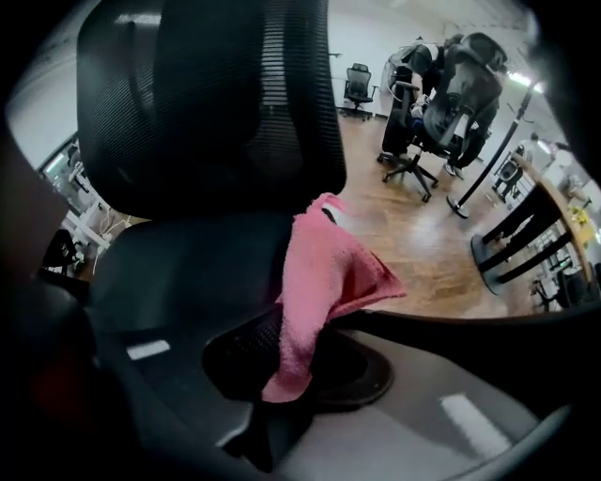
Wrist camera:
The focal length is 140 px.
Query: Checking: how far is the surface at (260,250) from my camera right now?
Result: Somewhere near 16.4 cm.
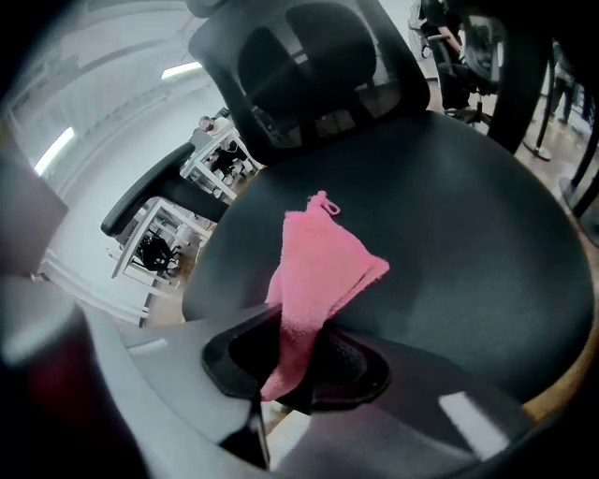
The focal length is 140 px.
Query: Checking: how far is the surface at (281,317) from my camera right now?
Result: Somewhere near 8.6 cm.
